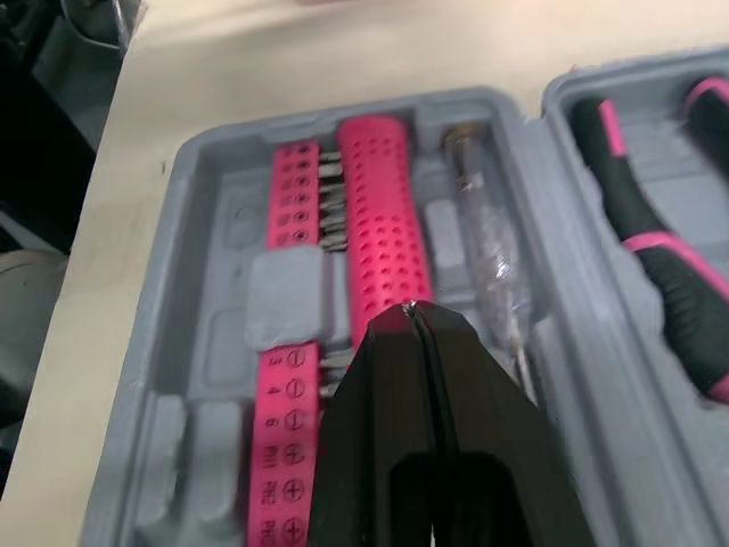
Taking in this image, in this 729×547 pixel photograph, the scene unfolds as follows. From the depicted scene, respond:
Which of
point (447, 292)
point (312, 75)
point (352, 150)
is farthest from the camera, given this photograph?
point (312, 75)

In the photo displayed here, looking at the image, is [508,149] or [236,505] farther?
[508,149]

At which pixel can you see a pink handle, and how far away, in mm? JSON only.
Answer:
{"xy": [382, 228], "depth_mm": 131}

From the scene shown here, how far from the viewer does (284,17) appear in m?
0.26

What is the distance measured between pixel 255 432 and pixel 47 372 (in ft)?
0.30

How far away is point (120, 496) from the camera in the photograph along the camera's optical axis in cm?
10.1

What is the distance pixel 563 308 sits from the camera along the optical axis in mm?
109

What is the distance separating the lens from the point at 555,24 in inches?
8.74

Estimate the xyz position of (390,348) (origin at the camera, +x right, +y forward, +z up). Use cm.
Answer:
(0.4, 7.3, -1.1)

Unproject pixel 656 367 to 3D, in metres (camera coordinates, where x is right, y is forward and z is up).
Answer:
(0.066, 0.100, -0.019)

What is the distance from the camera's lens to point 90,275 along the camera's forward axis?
0.566 feet

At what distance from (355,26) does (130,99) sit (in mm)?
130

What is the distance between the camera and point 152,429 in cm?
11.1

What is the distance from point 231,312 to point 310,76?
0.14m

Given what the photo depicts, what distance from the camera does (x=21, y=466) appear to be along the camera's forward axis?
134mm

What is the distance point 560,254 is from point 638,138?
2.75 inches

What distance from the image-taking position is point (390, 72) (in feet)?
0.71

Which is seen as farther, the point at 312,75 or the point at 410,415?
the point at 312,75
